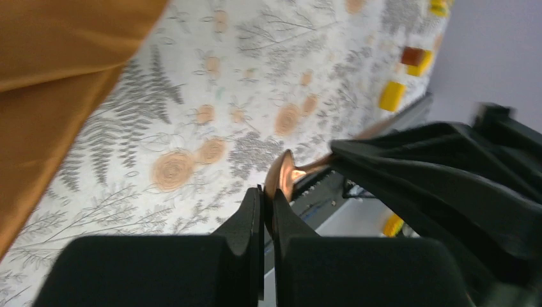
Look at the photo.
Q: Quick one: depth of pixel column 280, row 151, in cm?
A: Approx. 34.7 cm.
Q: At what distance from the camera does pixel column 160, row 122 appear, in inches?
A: Approx. 8.6 in.
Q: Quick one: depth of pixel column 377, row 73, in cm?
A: Approx. 44.5 cm.
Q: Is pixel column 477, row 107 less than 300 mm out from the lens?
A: No.
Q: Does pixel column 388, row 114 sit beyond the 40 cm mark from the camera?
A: Yes.
